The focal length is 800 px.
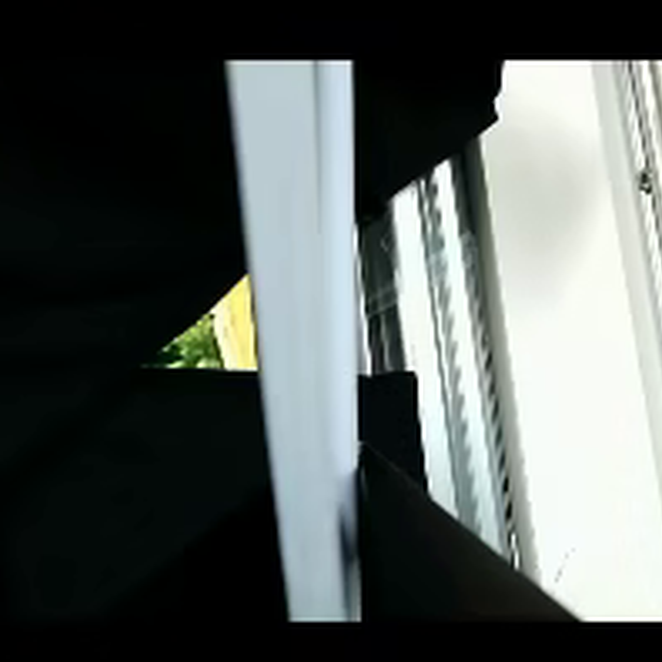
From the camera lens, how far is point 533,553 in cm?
32.1

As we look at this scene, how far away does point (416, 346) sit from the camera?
324mm

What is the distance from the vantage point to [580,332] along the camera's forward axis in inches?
13.41

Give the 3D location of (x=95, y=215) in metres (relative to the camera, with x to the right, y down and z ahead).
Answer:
(-0.076, -0.037, 0.258)

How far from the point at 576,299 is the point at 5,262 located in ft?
0.742

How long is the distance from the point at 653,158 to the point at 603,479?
144mm

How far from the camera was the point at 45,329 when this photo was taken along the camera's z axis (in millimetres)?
254

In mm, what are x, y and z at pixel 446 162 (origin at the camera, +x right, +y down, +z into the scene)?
(48, -71, 341)

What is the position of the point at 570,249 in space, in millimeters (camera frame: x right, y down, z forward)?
(102, -35, 346)

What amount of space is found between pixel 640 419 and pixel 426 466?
0.322ft

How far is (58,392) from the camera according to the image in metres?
0.260

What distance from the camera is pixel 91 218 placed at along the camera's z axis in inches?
10.14

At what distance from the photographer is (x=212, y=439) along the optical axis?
0.946ft

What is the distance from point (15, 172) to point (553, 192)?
21.7 cm

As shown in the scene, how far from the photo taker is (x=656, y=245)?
1.158 feet

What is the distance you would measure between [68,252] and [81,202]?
0.017 metres

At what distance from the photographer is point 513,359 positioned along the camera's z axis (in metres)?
0.332

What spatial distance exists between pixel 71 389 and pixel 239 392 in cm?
6.0
